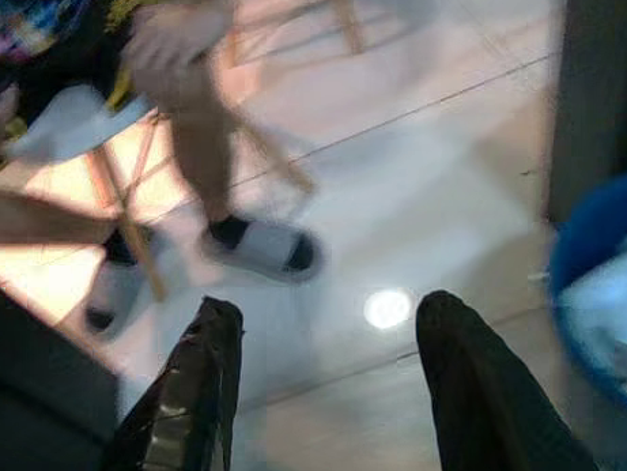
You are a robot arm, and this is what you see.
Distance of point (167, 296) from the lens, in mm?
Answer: 1046 mm, roughly.
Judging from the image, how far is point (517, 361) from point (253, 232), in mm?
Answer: The distance is about 931 mm.
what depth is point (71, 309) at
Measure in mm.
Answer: 1080 mm from the camera.
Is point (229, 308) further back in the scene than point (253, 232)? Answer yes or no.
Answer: no
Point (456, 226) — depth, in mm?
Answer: Point (456, 226) sits about 962 mm away.
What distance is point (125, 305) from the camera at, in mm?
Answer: Roughly 1052 mm.
